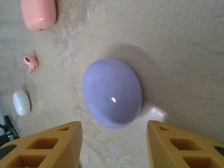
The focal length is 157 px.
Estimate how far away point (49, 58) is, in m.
0.201
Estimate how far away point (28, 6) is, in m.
0.169
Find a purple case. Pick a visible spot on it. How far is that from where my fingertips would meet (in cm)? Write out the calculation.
Where the fingertips would meet: pixel (114, 127), depth ≈ 9.4 cm
Purple case: pixel (112, 93), depth ≈ 9.9 cm
Forward = object depth − fingertip depth = 9.9 − 9.4 = 0.5 cm
Right of the fingertips ≈ -0.2 cm
Down from the fingertips ≈ -2.0 cm
Straight-line distance = √(forward² + right² + down²) = √(0.5² + (-0.2)² + (-2.0)²) = 2.1 cm
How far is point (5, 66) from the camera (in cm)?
41.5
